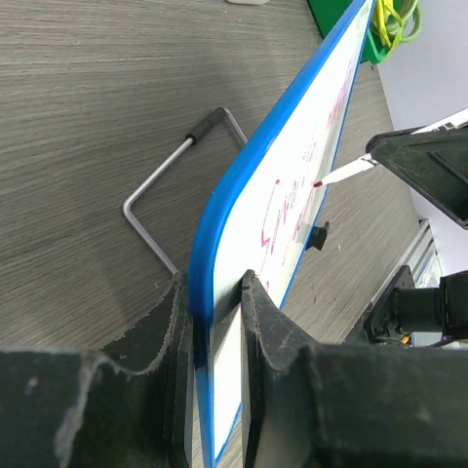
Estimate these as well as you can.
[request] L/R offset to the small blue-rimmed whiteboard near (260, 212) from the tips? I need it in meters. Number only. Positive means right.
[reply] 0.017
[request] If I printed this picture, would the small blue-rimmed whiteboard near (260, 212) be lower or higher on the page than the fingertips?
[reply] higher
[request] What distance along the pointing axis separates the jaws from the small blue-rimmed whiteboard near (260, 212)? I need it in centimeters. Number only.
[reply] 1.4
